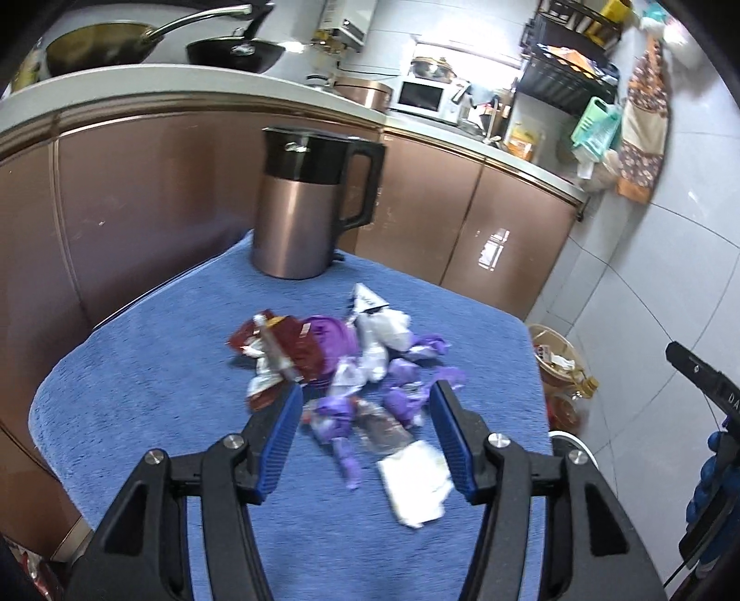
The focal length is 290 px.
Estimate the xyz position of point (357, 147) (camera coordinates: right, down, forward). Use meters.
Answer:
(-0.014, -0.255, 0.389)

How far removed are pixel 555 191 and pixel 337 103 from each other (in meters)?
0.89

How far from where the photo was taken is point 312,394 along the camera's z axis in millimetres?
287

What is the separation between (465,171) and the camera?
3.308 feet

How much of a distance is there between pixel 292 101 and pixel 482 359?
651 millimetres

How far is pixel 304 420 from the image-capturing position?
0.25 m

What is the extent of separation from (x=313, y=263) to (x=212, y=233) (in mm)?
238

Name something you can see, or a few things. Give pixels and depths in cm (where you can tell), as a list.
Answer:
- copper kettle (305, 204): 39.8 cm
- blue cloth-covered table (139, 393): 21.8 cm
- crumpled white paper (416, 481): 21.3 cm
- white bin (571, 446)

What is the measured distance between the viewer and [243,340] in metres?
0.29

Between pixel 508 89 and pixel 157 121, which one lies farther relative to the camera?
pixel 508 89

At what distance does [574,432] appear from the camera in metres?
0.62

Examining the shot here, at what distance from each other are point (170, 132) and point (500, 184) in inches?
43.95

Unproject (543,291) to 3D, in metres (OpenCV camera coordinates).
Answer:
(0.799, -0.089, 1.101)

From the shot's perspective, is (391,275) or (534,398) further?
(391,275)

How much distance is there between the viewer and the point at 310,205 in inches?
15.84

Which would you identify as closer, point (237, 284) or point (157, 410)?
point (157, 410)

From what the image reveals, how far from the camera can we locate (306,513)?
0.18 meters

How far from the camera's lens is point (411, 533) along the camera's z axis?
0.18m
